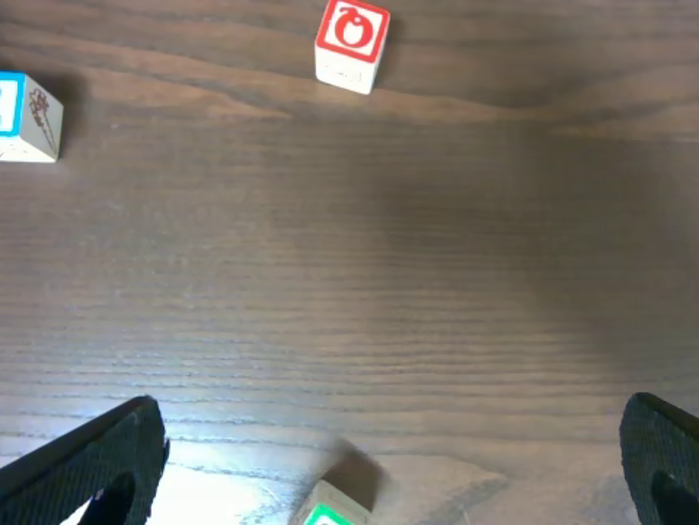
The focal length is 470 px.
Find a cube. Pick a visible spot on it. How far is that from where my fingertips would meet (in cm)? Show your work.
Where the fingertips would meet: at (384, 434), depth: about 9.5 cm
Cube: at (353, 29), depth: about 22.1 cm
Forward = object depth - fingertip depth = 22.1 - 9.5 = 12.6 cm
Right of the fingertips: about -1.5 cm
Down from the fingertips: about -14.3 cm
Straight-line distance = sqrt(forward^2 + right^2 + down^2) = sqrt(12.6^2 + (-1.5)^2 + (-14.3)^2) = 19.1 cm
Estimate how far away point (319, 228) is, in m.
0.236
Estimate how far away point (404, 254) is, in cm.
23.9
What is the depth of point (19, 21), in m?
0.234
